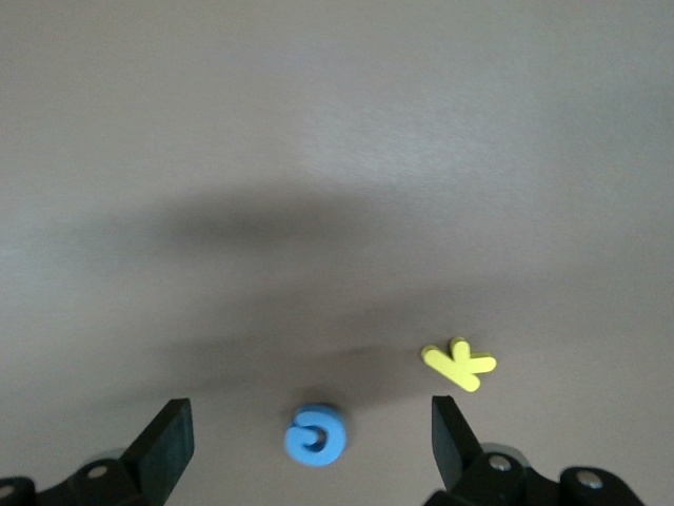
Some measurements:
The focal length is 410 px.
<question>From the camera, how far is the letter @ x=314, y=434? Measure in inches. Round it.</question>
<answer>About 9 inches.</answer>
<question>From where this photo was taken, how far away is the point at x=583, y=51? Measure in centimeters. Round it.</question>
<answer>Roughly 19 centimeters.</answer>
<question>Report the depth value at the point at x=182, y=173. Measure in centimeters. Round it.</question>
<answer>Close to 20 centimeters.</answer>
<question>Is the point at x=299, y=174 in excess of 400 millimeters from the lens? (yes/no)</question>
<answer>no</answer>
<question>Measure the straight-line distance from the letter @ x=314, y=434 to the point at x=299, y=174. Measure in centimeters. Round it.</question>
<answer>Approximately 14 centimeters.</answer>
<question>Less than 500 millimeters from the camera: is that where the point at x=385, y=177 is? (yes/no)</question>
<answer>yes</answer>
